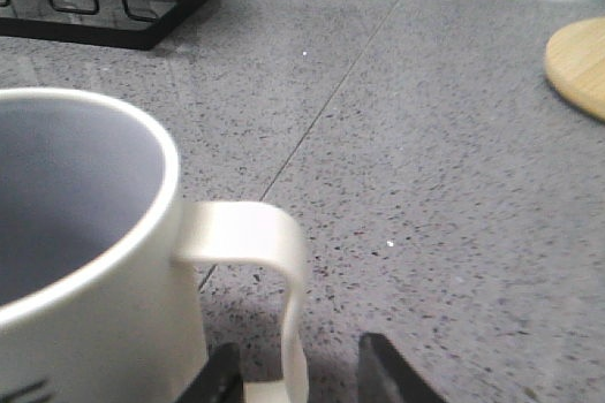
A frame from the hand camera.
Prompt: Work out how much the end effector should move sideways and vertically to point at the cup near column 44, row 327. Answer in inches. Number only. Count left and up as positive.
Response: [1.6, 1.0]

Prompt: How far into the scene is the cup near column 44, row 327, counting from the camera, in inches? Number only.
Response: 3.4

